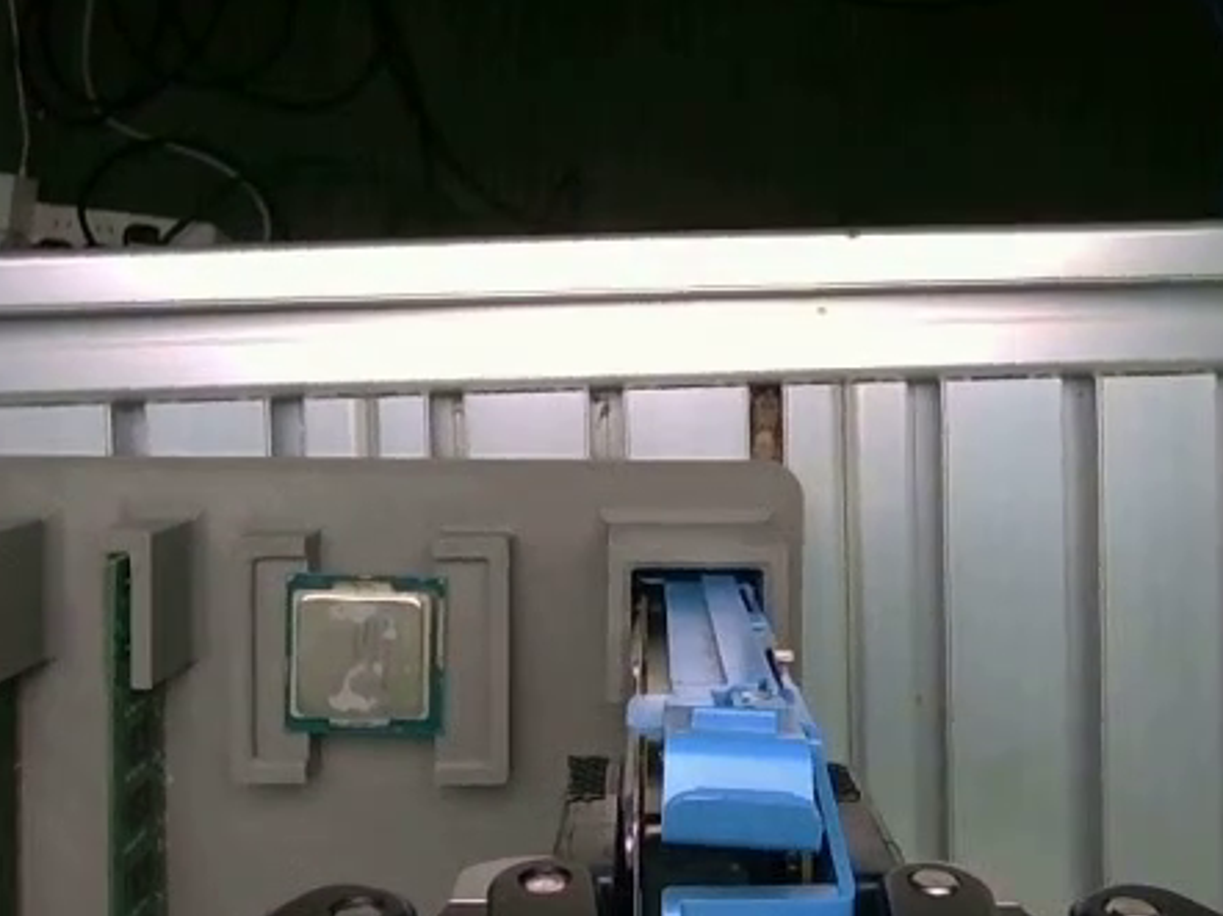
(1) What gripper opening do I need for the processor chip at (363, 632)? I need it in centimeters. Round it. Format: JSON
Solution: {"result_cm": 4}
